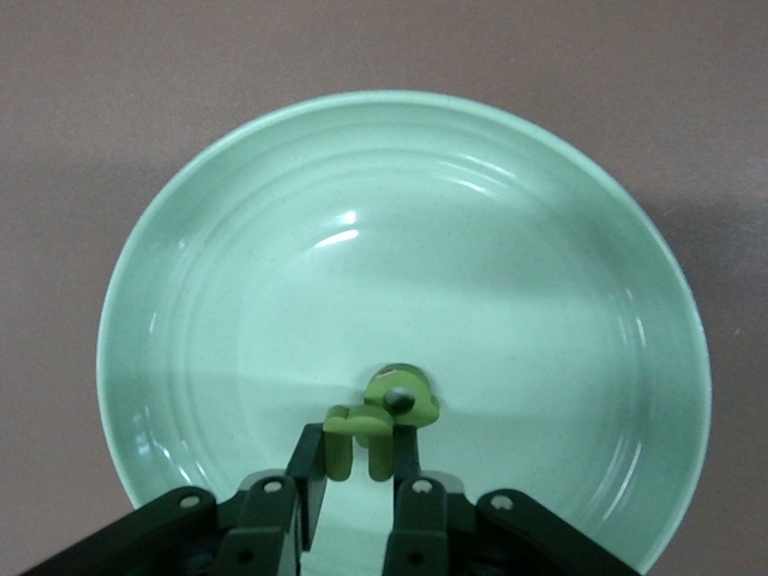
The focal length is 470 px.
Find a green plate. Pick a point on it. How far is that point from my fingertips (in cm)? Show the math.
Where the fingertips would meet: pixel (358, 469), depth ≈ 16.4 cm
Green plate: pixel (215, 240), depth ≈ 16.4 cm
Forward = object depth − fingertip depth = 16.4 − 16.4 = 0.0 cm
Right of the fingertips ≈ -5.1 cm
Down from the fingertips ≈ -8.1 cm
Straight-line distance = √(forward² + right² + down²) = √(0.0² + (-5.1)² + (-8.1)²) = 9.6 cm
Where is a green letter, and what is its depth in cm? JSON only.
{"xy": [359, 436], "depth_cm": 15.4}
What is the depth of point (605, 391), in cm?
16.2
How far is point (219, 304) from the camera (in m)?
0.172
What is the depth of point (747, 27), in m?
0.142
